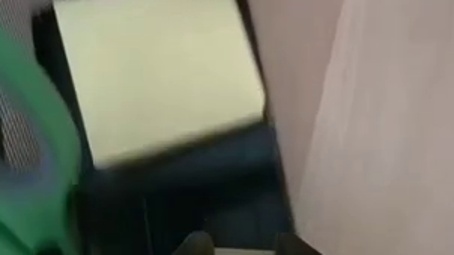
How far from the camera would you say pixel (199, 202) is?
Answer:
The depth is 199 millimeters.
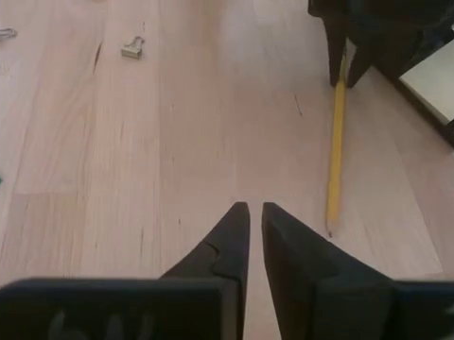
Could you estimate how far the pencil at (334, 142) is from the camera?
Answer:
Estimated at 243 millimeters.
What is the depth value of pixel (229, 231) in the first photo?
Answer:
195 millimeters from the camera.
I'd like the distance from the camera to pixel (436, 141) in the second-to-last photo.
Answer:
Estimated at 210 millimeters.
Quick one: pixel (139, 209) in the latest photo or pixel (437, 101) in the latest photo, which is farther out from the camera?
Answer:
Pixel (437, 101) in the latest photo sits farther back.
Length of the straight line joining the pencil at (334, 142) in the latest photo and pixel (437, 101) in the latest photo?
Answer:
Straight line: 100 millimeters.
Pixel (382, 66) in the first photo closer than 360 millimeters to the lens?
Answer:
yes
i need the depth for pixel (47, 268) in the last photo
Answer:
It's about 182 millimeters away.
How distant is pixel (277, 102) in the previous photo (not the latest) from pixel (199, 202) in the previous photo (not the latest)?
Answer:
It comes to 59 millimeters.
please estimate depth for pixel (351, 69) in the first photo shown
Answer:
About 222 millimeters from the camera.
